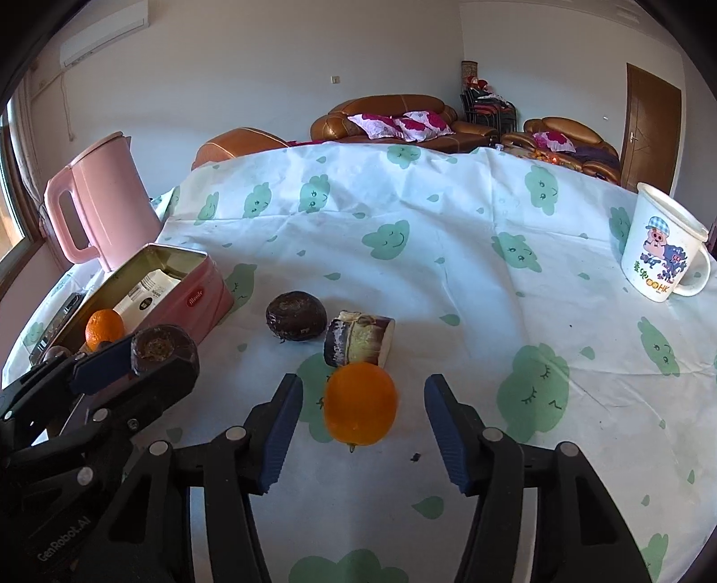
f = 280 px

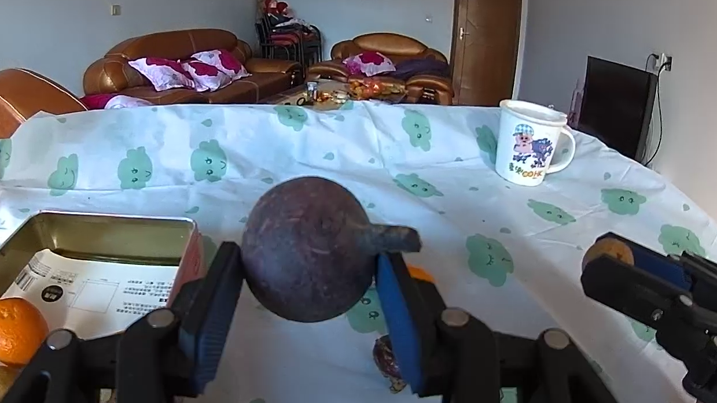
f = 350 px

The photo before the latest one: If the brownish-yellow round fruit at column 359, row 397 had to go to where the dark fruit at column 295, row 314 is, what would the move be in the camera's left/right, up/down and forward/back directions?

Left 4.0 centimeters, up 3.5 centimeters and forward 5.2 centimeters

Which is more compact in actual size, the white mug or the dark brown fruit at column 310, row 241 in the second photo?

The dark brown fruit

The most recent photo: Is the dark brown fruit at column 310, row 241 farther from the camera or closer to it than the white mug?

Closer

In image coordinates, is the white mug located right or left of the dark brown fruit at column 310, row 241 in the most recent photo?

Right

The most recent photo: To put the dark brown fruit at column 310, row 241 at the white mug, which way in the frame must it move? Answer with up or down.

Up

